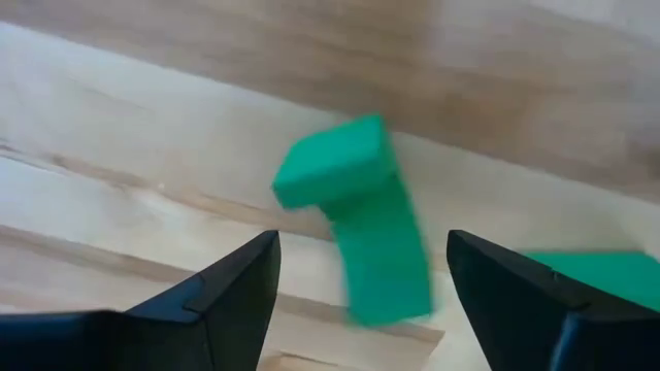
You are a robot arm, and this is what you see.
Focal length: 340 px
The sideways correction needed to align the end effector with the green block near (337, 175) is 0.010 m left.
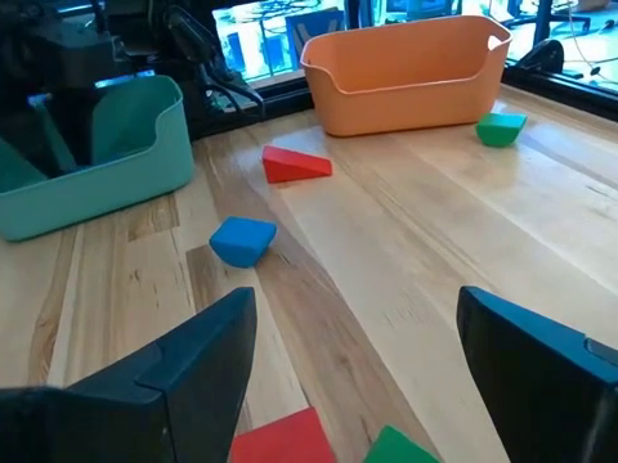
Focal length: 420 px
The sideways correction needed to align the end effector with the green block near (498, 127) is 0.145 m right.
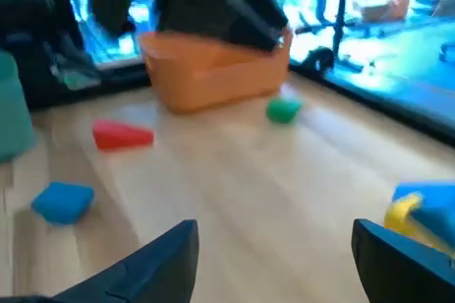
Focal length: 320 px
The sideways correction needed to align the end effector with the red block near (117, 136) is 0.155 m left.
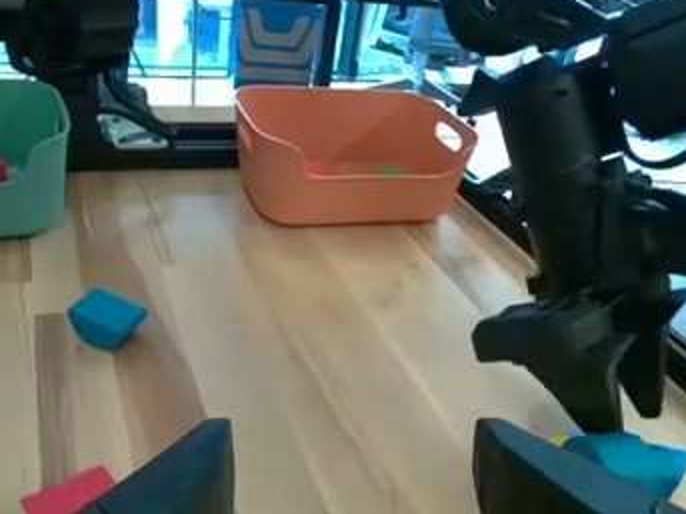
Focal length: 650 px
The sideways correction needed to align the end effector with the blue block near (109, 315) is 0.127 m left.
